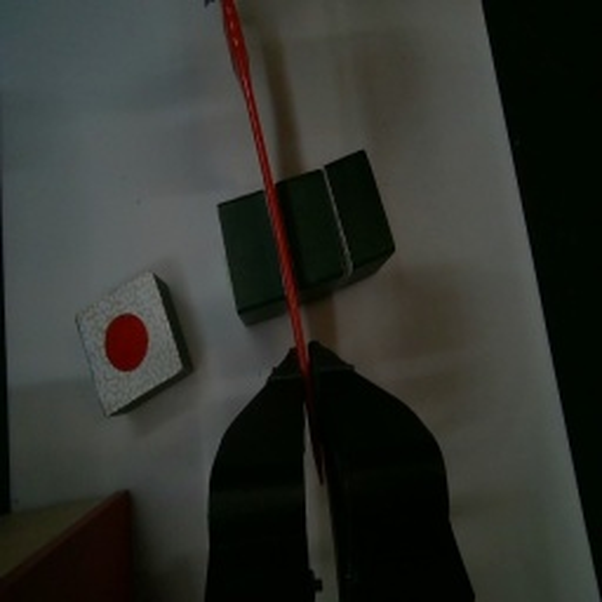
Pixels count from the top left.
<question>I want to know how far the surface at (64, 360) is from the camera.
a) 155 millimeters
b) 80 millimeters</question>
<answer>a) 155 millimeters</answer>
<question>checking depth order, the surface at (360, 64) or the sushi roll at (318, 224) nearer the camera?
a) the surface at (360, 64)
b) the sushi roll at (318, 224)</question>
<answer>b) the sushi roll at (318, 224)</answer>
<question>Along the viewing direction, how far away is the surface at (351, 170)?
a) 15 millimeters
b) 31 millimeters
c) 66 millimeters
d) 141 millimeters</question>
<answer>d) 141 millimeters</answer>
<question>ok so the surface at (71, 78) and the surface at (342, 447), which one is further away from the camera in this shot
a) the surface at (71, 78)
b) the surface at (342, 447)</question>
<answer>a) the surface at (71, 78)</answer>
<question>Judge whether the surface at (83, 43) lies more than 300 millimeters away from the camera.
a) Yes
b) No</question>
<answer>b) No</answer>
<question>I want to know how far the sushi roll at (318, 224) is from the surface at (191, 255).
a) 62 millimeters
b) 13 millimeters
c) 28 millimeters</question>
<answer>a) 62 millimeters</answer>
<question>In this picture, how far from the camera is the surface at (191, 255)?
a) 163 millimeters
b) 247 millimeters</question>
<answer>a) 163 millimeters</answer>
<question>what is distance between the surface at (83, 43) and the surface at (351, 170)
a) 144 millimeters
b) 403 millimeters
c) 286 millimeters
d) 203 millimeters</question>
<answer>a) 144 millimeters</answer>
